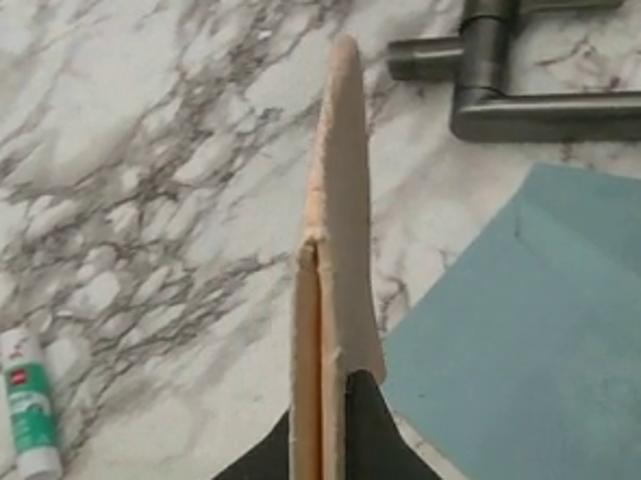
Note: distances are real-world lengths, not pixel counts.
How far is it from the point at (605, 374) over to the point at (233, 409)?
17.0 centimetres

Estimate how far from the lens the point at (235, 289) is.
43.0 centimetres

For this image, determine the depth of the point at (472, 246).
38.6 centimetres

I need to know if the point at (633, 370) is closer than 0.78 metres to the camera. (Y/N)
Y

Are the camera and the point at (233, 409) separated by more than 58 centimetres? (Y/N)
N

